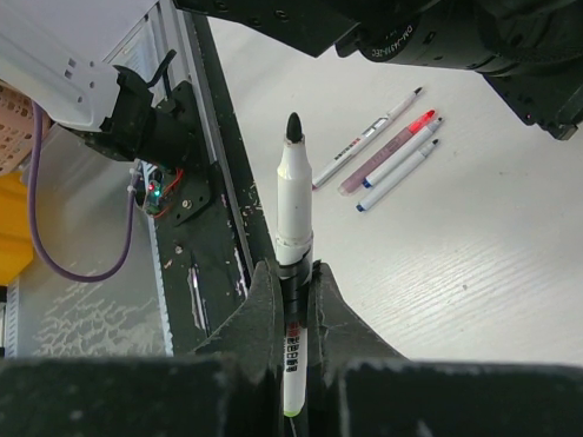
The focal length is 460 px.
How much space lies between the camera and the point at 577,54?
20.4cm

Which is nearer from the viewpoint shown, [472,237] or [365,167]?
[472,237]

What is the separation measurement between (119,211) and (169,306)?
0.190 m

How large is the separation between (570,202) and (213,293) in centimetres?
33.7

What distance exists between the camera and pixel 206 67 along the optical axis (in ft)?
1.999

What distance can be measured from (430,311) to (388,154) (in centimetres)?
13.5

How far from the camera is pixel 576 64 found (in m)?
0.217

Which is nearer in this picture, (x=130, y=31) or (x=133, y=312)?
(x=133, y=312)

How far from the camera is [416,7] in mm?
163

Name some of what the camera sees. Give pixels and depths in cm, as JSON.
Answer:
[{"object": "white pen", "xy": [295, 198], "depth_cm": 11.2}]

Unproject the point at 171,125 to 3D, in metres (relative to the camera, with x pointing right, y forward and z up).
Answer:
(-0.139, 0.536, 0.108)

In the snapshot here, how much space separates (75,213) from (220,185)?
321 mm

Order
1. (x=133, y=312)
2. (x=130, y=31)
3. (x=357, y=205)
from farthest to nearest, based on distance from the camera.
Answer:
(x=130, y=31), (x=133, y=312), (x=357, y=205)

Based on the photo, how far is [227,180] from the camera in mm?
523

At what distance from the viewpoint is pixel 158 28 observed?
708 mm

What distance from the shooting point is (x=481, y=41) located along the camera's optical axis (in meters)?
0.185

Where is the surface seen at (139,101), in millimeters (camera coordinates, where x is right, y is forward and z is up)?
(-157, 479, 121)

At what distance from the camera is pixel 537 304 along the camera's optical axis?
0.976 ft
